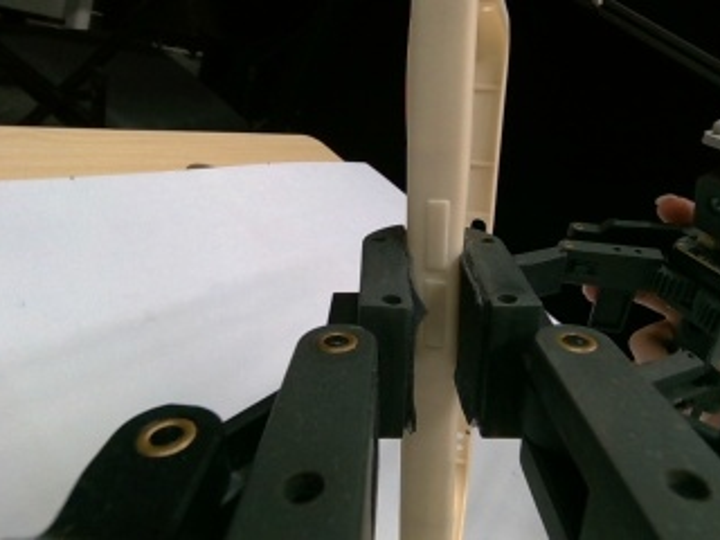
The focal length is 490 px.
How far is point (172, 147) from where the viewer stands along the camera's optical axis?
51.8 centimetres

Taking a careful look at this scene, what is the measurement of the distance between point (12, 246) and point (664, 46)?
114.5 cm

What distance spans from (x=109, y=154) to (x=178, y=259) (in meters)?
0.166

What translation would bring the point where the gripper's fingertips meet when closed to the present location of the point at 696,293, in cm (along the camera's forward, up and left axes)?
(10.2, -0.9, -13.6)

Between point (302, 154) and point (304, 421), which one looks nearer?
point (304, 421)

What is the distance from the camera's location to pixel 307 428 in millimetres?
59

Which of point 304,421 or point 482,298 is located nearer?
point 304,421

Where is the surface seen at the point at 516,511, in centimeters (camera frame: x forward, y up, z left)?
(32.5, -16.6, -10.7)

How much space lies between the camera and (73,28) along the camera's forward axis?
151.1cm

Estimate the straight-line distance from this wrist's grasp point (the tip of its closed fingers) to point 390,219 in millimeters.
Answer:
475

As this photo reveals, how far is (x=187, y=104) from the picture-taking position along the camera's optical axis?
42.33 inches

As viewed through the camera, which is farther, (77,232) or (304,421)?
(77,232)

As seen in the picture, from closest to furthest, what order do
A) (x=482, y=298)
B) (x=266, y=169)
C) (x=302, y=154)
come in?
1. (x=482, y=298)
2. (x=266, y=169)
3. (x=302, y=154)

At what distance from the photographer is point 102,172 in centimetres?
43.2

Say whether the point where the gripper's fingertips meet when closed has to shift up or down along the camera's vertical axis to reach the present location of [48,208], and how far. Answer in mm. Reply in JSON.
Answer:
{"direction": "up", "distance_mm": 44}

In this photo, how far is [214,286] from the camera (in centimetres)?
35.9

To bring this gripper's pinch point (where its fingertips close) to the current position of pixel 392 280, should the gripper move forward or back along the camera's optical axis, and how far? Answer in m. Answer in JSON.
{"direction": "back", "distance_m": 0.019}

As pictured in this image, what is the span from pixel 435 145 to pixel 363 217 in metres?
0.464

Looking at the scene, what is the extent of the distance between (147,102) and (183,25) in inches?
7.30

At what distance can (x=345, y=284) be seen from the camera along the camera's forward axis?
1.431 feet

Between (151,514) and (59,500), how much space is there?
21.1 cm

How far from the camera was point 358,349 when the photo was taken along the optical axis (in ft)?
0.246

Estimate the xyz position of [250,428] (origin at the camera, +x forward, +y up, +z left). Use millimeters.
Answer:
(73, -23, 16)

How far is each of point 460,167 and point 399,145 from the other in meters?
1.306

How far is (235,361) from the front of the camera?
31.6 centimetres

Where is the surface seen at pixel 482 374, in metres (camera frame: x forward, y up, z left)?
(0.084, -0.018, -0.022)

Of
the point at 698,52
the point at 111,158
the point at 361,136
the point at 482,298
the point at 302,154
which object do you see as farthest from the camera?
the point at 361,136
